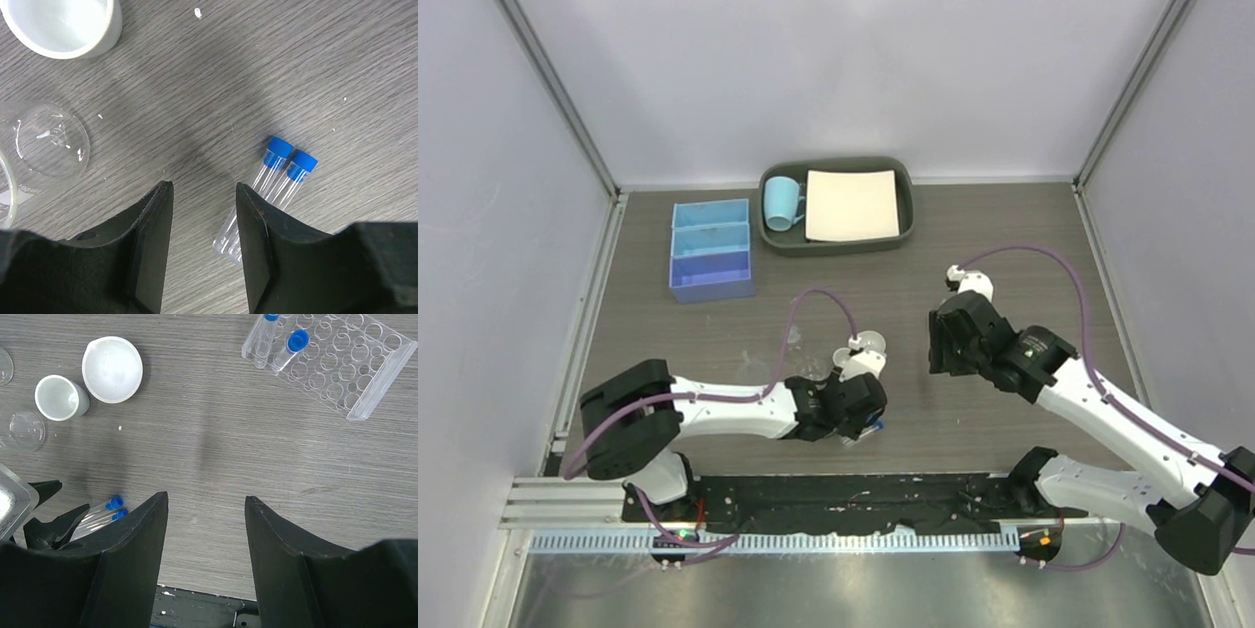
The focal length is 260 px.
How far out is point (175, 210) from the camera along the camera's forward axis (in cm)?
16.7

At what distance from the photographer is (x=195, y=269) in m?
0.178

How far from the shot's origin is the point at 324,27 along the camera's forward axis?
0.457 ft

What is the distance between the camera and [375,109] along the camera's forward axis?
151mm

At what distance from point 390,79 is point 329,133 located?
0.045 m

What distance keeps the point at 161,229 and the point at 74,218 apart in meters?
0.091

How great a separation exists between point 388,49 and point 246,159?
0.100m

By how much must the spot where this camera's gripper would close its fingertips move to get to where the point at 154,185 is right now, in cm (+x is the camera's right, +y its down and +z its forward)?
(-3.2, -0.2, 1.3)

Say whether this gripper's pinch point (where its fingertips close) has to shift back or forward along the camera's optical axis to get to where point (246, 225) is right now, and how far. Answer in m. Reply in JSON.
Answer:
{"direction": "back", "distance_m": 0.042}

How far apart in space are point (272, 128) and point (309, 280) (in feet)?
0.367

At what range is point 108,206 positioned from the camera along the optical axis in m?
0.166

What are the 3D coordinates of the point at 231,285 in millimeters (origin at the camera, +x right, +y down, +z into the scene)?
(16, 91, 181)

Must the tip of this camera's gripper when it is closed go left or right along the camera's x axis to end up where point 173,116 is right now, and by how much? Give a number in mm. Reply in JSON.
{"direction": "left", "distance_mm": 18}

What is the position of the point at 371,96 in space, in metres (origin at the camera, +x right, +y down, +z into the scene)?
(0.095, -0.036, 0.149)

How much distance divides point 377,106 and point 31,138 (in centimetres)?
20.9

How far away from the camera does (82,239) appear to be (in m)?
0.070

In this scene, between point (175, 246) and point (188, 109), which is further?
point (175, 246)

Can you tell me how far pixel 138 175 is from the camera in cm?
16.1

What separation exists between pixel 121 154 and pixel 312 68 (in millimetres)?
123

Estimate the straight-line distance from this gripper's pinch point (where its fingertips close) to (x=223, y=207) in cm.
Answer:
2.5

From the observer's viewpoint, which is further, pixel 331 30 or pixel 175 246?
pixel 175 246

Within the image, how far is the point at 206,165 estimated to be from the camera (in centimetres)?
15.9

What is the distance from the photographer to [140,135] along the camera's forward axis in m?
0.155

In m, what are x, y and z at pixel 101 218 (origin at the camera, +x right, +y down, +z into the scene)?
(-0.071, 0.040, 0.168)
